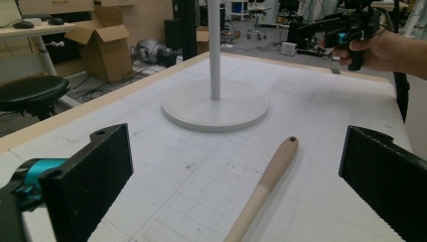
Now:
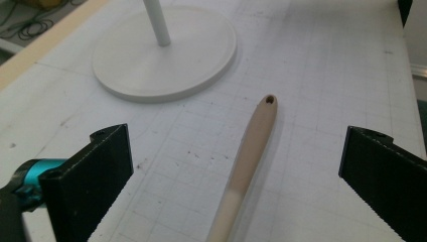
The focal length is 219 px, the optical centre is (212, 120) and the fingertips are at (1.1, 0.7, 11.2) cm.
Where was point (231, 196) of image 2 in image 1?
[261, 189]
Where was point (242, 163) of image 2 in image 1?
[269, 171]
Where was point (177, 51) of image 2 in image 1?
[225, 104]
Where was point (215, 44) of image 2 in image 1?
[253, 104]
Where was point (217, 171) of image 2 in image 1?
[248, 179]
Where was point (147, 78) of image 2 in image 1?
[201, 115]
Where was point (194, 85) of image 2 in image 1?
[236, 123]
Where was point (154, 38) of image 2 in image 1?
[209, 94]
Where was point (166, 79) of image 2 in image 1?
[215, 117]
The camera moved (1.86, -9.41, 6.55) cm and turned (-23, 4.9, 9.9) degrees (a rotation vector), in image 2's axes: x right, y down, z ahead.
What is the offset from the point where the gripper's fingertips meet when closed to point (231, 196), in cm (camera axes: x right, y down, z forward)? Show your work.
Match in image 1: (261, 189)
Lens distortion: small
Corrected for the turn = (261, 189) rotated by (23, -4.9, -9.9) degrees = (243, 92)
Shift in y = 92 - 196 = -104 px
Pixels from centre = 92 - 120 = -28 px
Depth = (focal length * move down - pixels from centre * move ahead) / shift = (219 * (-9.41) - (-28) * 6.55) / (-104) = (-2060.79 - (-183.4)) / (-104) = -1877.39 / (-104) = 18.1 cm
Right of the camera = (x - centre x) * depth / focal length = (231 - 212) * 18.1 / 219 = 1.6 cm
Down from the camera = (y - centre y) * depth / focal length = (196 - 120) * 18.1 / 219 = 6.3 cm
From the fingertips = (right, down, depth) - fingertips = (1.6, 6.3, 18.1) - (1.1, 0.7, 11.2) = (0.5, 5.6, 6.9) cm
Between the fingers? no
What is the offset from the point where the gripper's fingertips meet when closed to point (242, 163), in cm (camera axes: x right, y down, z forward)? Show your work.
Match in image 1: (269, 171)
Lens distortion: small
Corrected for the turn = (269, 171) rotated by (23, -4.9, -9.9) degrees = (249, 73)
Shift in y = 73 - 163 = -90 px
Pixels from centre = 73 - 120 = -47 px
Depth = (focal length * move down - pixels from centre * move ahead) / shift = (219 * (-9.41) - (-47) * 6.55) / (-90) = (-2060.79 - (-307.85)) / (-90) = -1752.94 / (-90) = 19.5 cm
Right of the camera = (x - centre x) * depth / focal length = (242 - 212) * 19.5 / 219 = 2.7 cm
Down from the camera = (y - centre y) * depth / focal length = (163 - 120) * 19.5 / 219 = 3.8 cm
From the fingertips = (right, down, depth) - fingertips = (2.7, 3.8, 19.5) - (1.1, 0.7, 11.2) = (1.6, 3.1, 8.3) cm
Between the fingers? no
